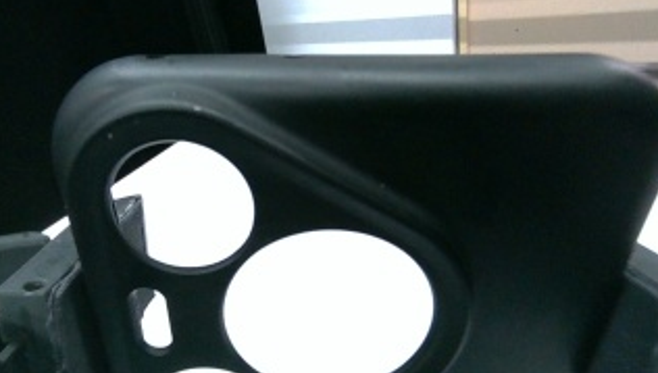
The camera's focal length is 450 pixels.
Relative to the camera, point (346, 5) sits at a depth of 153.5 centimetres.
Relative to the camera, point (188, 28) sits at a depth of 150.1 centimetres.
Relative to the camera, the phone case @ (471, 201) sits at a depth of 6.4 centimetres.
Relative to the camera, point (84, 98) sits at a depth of 5.5 centimetres.
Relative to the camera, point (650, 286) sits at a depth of 7.0 centimetres.
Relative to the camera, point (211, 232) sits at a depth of 38.9 centimetres.
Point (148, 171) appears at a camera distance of 51.2 centimetres.
